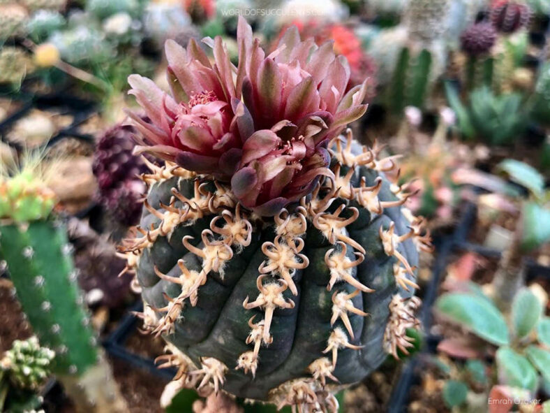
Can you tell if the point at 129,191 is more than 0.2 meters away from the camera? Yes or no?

yes

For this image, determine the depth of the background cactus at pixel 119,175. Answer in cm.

about 28.7 centimeters

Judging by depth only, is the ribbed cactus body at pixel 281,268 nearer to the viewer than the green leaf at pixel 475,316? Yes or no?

yes

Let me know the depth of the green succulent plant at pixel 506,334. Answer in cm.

about 25.6 centimeters

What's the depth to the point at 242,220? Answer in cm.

about 18.4 centimeters

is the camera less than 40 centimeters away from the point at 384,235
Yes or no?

yes

